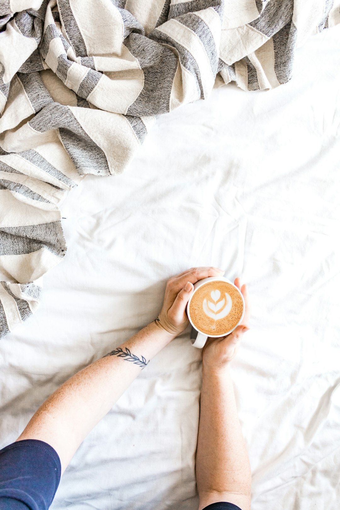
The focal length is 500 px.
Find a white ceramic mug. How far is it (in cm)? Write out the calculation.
Pixel: (200, 334)
Opposite edges: (200, 348), (220, 276)
Span in the image = sqrt((220 - 200)**2 + (348 - 276)**2) = 75 px
True span ~ 11.8 cm
Distance = focal length * true span / span in the image = 500 * 11.8 / 75 = 78.7 cm
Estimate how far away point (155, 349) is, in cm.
81.5
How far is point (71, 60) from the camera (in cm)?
79.4
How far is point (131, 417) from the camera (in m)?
0.817
